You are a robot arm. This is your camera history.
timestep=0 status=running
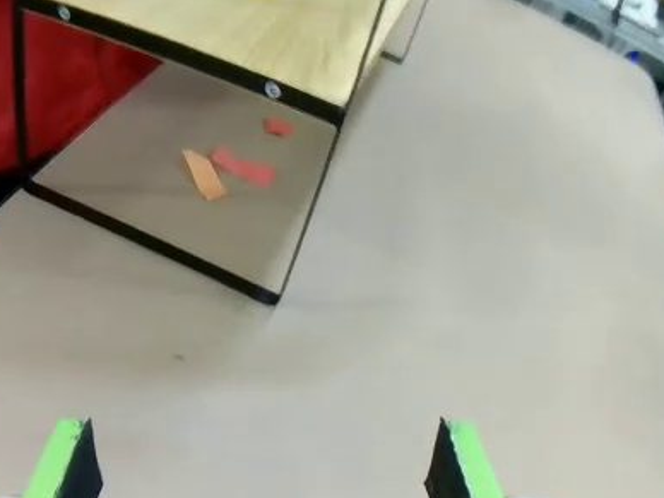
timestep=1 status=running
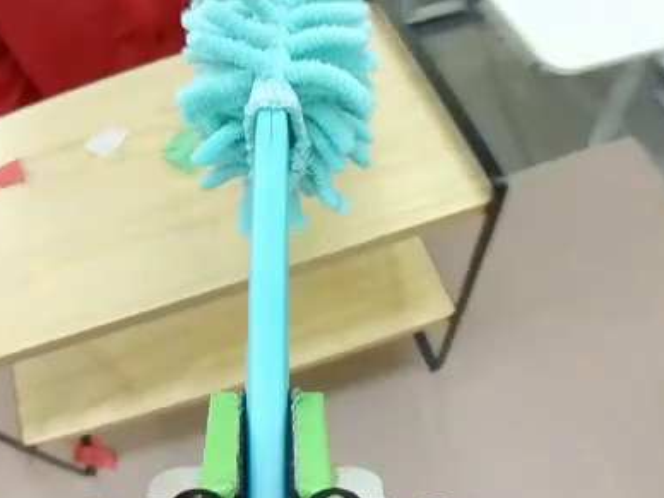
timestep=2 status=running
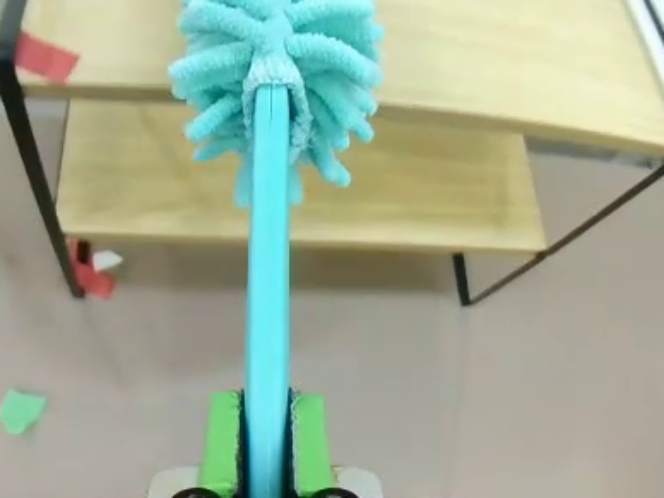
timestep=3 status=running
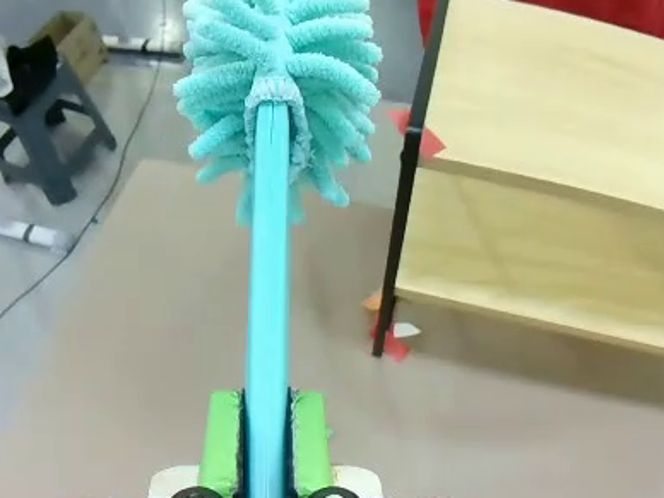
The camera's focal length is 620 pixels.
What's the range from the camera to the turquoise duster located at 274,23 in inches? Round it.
7 in.
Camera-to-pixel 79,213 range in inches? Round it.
75 in.
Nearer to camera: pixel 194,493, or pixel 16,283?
Pixel 194,493.
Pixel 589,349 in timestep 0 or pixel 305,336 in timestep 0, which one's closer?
Pixel 305,336 in timestep 0.
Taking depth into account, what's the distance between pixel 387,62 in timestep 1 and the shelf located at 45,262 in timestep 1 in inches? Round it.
11 in.
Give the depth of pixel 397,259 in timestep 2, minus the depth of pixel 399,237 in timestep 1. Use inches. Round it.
11 in.
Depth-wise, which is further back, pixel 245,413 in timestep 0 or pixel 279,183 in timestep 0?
Pixel 279,183 in timestep 0.
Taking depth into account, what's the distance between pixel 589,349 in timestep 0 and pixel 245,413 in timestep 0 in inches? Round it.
11 in.
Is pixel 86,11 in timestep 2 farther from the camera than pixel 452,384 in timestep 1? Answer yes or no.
No.
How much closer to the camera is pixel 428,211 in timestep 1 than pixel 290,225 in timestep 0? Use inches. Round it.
4 in.
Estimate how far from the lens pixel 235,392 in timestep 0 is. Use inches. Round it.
14 in.
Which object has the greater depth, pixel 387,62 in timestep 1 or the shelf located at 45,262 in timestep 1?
Pixel 387,62 in timestep 1.
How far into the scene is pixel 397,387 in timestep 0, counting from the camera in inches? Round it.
15 in.
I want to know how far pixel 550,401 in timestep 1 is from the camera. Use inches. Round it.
25 in.
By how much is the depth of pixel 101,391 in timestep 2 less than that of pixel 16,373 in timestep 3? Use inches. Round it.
42 in.
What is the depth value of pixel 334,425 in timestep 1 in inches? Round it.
25 in.
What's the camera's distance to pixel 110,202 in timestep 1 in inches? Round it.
15 in.
